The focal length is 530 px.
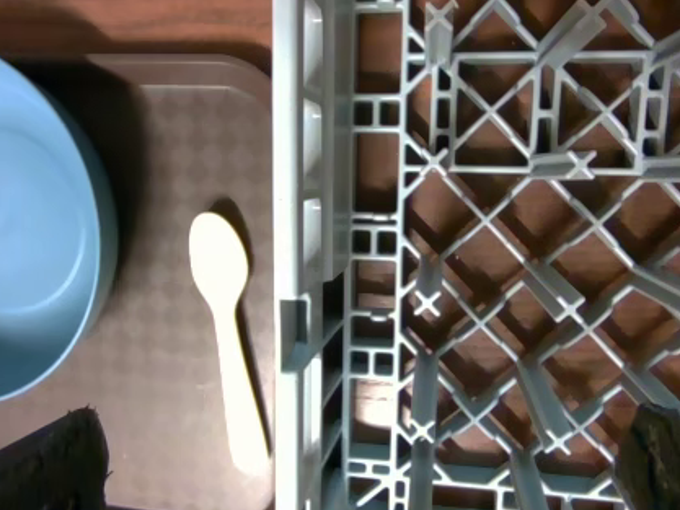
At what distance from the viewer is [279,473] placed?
217 mm

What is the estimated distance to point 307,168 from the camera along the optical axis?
215 mm

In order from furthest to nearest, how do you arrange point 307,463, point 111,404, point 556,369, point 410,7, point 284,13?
point 111,404 → point 556,369 → point 410,7 → point 307,463 → point 284,13

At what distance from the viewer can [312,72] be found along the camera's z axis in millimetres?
217

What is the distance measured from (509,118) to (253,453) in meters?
0.242

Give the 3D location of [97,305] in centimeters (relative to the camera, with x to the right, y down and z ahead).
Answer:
(-13.1, 2.7, 28.9)

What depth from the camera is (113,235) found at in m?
0.297

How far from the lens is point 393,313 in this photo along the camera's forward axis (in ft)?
0.933

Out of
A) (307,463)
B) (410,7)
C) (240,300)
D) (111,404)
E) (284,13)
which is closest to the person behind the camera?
(284,13)

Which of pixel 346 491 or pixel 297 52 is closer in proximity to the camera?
pixel 297 52

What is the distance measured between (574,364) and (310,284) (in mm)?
160

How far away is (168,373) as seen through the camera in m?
0.332

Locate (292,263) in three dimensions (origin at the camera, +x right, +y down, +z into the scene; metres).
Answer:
(-0.018, 0.003, 0.203)

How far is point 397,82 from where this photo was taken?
27.6cm

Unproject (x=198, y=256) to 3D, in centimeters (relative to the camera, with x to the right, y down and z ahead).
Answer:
(-8.1, 0.1, 30.5)

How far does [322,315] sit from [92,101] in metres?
0.193

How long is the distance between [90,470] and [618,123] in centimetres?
25.3

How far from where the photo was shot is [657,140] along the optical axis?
0.810ft

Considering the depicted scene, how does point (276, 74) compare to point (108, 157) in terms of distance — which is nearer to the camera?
point (276, 74)

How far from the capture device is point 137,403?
33.9 centimetres

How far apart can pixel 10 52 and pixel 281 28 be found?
22.4 centimetres

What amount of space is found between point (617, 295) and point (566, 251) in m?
0.033
